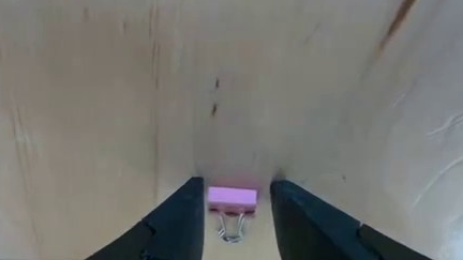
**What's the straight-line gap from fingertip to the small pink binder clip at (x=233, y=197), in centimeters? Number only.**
0.2

